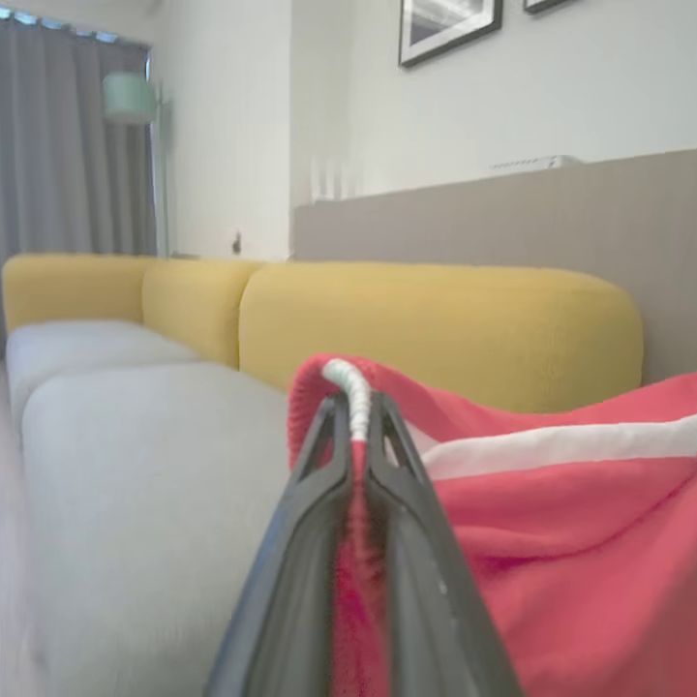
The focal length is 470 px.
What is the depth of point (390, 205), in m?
1.390
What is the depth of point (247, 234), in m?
2.144
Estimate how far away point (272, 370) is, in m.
1.386
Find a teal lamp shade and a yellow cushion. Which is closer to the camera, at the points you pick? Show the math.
Teal lamp shade: at (125, 85), depth ≈ 260.5 cm
Yellow cushion: at (521, 337), depth ≈ 72.6 cm
Compare the depths: 72.6 < 260.5
Answer: yellow cushion
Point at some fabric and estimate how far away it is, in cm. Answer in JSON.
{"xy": [17, 175], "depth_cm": 280.4}
